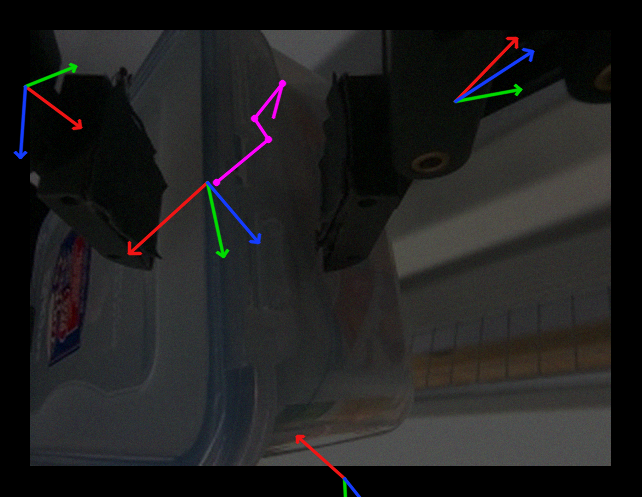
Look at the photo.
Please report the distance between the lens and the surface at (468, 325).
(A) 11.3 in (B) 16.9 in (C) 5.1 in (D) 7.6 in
B

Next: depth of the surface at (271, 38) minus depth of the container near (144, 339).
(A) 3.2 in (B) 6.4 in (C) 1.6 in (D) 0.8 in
B

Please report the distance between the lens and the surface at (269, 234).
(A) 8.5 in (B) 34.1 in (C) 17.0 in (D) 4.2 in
D

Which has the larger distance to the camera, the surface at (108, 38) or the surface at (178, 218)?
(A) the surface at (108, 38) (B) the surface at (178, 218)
A

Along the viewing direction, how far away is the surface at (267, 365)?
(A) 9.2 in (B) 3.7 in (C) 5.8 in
B

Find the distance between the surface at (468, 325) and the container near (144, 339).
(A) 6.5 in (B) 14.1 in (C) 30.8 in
B

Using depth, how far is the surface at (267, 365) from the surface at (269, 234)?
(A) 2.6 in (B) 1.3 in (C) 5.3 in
B

